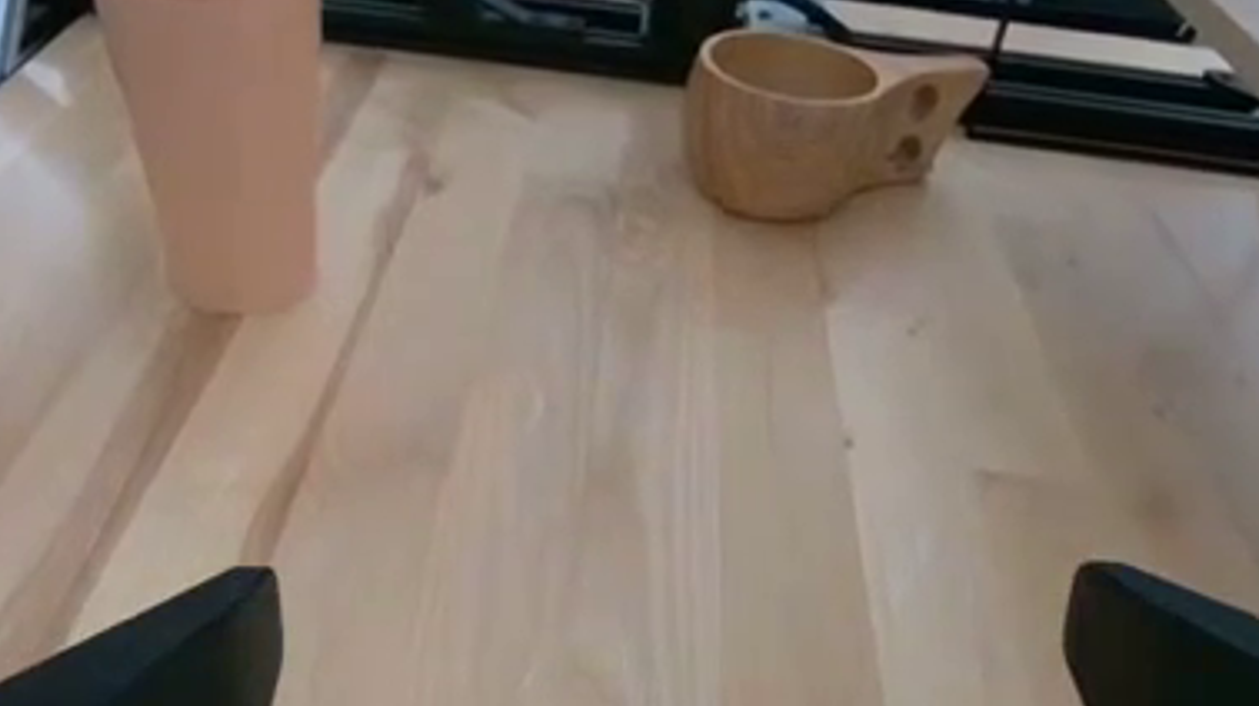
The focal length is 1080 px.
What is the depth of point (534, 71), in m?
0.625
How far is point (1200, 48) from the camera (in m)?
0.719
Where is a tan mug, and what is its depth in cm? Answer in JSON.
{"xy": [817, 121], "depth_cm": 47.9}
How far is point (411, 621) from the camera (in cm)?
31.9
